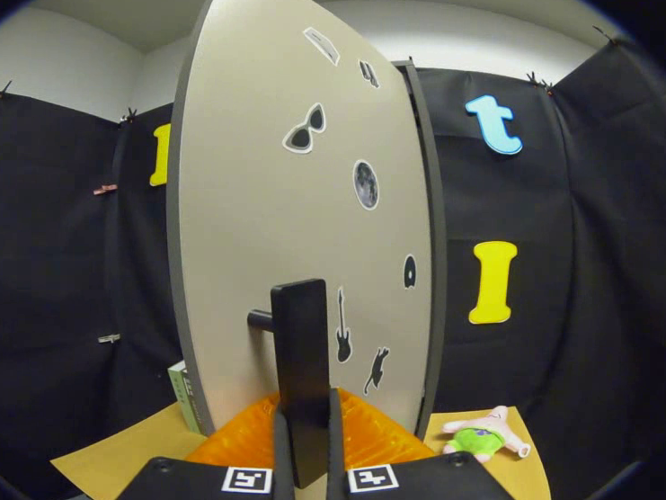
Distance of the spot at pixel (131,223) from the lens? ~920 mm
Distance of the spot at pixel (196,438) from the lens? ~488 mm
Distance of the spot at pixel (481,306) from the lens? ~896 mm
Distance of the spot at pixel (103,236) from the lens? ~889 mm
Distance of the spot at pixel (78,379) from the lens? ~656 mm
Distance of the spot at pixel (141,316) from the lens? ~927 mm
